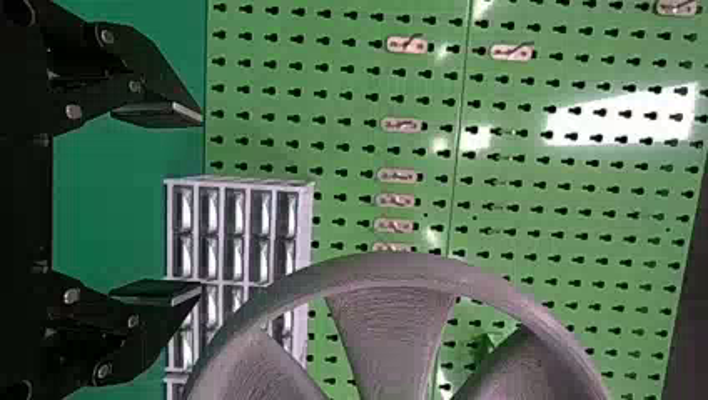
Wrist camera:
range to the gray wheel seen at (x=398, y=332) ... 9.2 in
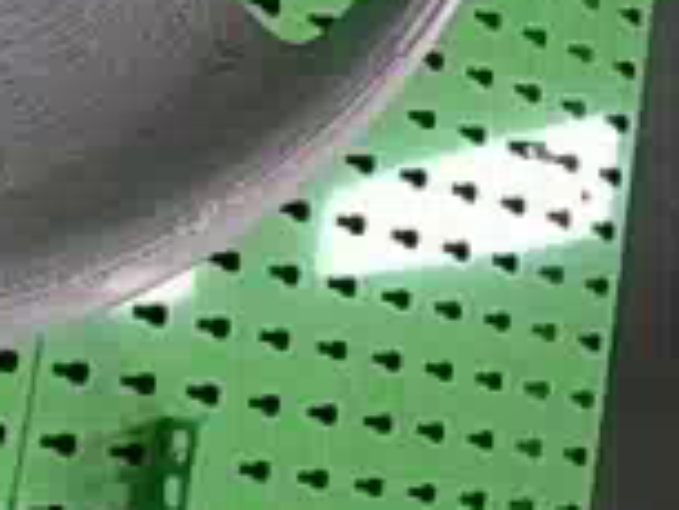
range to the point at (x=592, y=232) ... 34.6 in
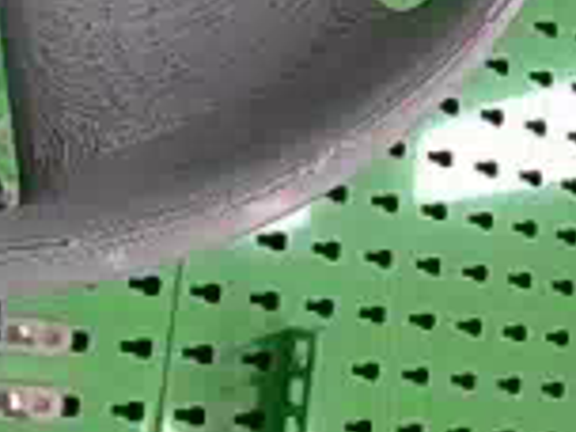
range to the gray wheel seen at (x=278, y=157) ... 5.7 in
